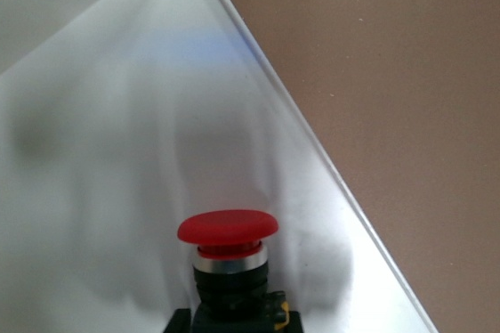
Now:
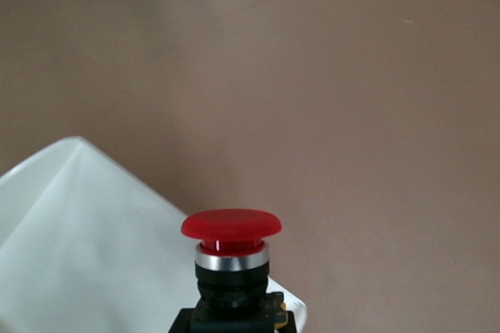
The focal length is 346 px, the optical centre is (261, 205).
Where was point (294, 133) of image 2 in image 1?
[486, 86]
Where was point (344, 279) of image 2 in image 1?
[459, 323]
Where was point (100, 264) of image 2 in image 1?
[137, 212]
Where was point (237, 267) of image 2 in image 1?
moved
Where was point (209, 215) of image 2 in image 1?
moved
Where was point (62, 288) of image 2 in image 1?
[56, 226]
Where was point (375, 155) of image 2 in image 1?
out of view
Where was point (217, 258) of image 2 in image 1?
moved
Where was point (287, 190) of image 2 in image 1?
[436, 172]
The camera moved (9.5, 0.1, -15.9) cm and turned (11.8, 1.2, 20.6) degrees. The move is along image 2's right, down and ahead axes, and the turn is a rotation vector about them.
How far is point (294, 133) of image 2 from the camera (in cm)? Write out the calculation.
In image 1: (486, 86)
Lens distortion: small
Without the rotation = (486, 86) rotated by (-11.8, -1.2, -20.6) degrees = (422, 97)
Disparity in x = 422 - 294 = 128 px
Pixels from centre = 422 - 261 = 161 px
Depth = (focal length · move right - pixels from centre · move ahead) / disparity = (346 · 9.5 - 161 · (-15.9)) / 128 = (3287 - (-2559.9)) / 128 = 5846.9 / 128 = 45.7 cm
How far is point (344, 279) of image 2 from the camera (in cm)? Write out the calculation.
In image 1: (459, 323)
Lens distortion: small
Without the rotation = (459, 323) rotated by (-11.8, -1.2, -20.6) degrees = (507, 321)
Disparity in x = 507 - 344 = 163 px
Pixels from centre = 507 - 261 = 246 px
Depth = (focal length · move right - pixels from centre · move ahead) / disparity = (346 · 9.5 - 246 · (-15.9)) / 163 = (3287 - (-3911.4)) / 163 = 7198.4 / 163 = 44.2 cm
